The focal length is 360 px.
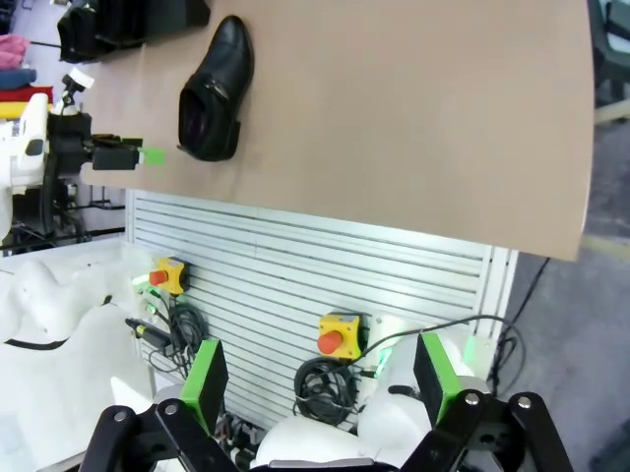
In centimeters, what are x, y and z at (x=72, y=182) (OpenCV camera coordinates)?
(-225.5, -55.6, 274.0)

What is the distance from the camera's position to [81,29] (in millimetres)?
599

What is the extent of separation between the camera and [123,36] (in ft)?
2.012

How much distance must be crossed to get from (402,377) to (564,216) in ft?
1.068

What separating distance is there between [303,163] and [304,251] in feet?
0.754

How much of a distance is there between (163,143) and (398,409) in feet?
2.206

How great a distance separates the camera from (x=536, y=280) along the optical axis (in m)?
1.156

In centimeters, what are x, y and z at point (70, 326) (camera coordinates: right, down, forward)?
(-57.2, 19.7, 67.9)

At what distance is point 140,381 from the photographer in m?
2.035

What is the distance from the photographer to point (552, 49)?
0.355 metres

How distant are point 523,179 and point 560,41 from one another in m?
0.208

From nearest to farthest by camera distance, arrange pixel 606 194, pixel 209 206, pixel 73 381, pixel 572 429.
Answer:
pixel 209 206 → pixel 606 194 → pixel 572 429 → pixel 73 381

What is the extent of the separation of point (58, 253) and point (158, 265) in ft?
4.474

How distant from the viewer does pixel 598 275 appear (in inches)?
40.90

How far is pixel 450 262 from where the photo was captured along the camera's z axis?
1.977ft

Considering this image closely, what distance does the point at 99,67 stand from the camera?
0.801 meters

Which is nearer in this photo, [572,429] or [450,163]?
[450,163]

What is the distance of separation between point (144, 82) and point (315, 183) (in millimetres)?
516

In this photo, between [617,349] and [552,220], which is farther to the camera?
[617,349]

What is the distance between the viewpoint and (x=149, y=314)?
95.6 cm

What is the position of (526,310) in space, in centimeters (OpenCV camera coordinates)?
(80.1, 25.9, 119.1)

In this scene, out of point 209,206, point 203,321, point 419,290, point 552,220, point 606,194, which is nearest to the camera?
point 552,220
